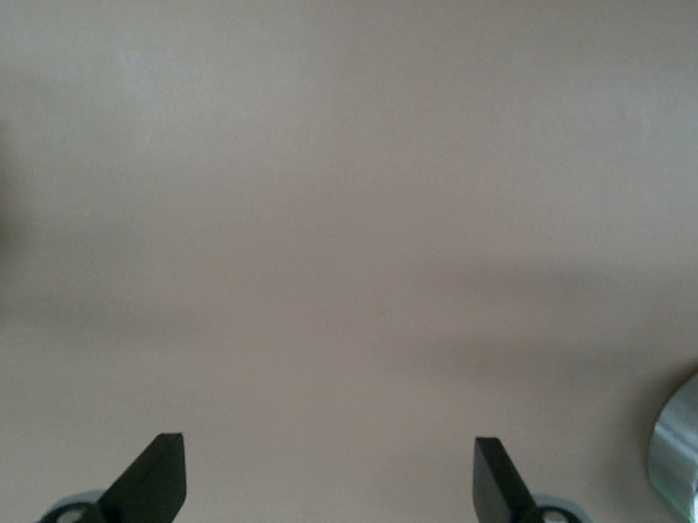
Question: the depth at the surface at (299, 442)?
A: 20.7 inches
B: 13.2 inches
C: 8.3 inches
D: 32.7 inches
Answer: A: 20.7 inches

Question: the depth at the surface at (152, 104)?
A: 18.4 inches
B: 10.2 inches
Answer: A: 18.4 inches

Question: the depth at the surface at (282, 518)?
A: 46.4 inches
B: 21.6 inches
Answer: B: 21.6 inches

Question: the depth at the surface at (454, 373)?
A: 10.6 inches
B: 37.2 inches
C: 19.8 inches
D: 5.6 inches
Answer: C: 19.8 inches

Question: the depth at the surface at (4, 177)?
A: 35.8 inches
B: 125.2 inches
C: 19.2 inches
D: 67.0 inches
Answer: C: 19.2 inches

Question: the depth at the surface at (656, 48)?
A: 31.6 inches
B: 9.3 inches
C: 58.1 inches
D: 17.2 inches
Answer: D: 17.2 inches

